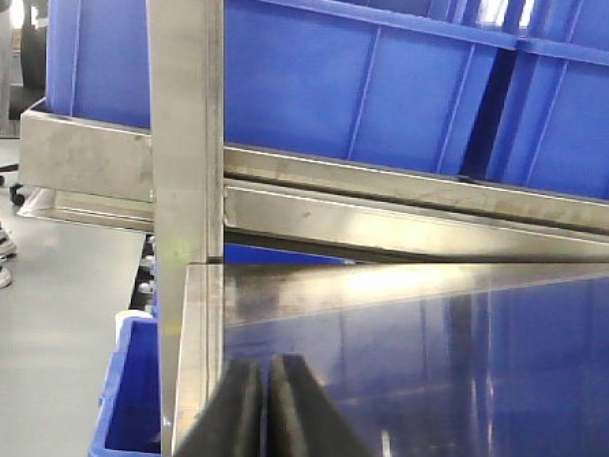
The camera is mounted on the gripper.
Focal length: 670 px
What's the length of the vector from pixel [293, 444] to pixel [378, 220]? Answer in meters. 0.588 meters.
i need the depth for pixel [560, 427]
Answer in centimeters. 41.6 centimeters.
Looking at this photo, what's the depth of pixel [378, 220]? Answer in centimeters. 67.2 centimeters.
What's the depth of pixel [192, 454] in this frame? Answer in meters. 0.084 meters.
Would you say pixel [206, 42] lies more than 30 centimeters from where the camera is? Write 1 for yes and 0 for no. 1
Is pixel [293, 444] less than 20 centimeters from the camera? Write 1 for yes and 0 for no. 1
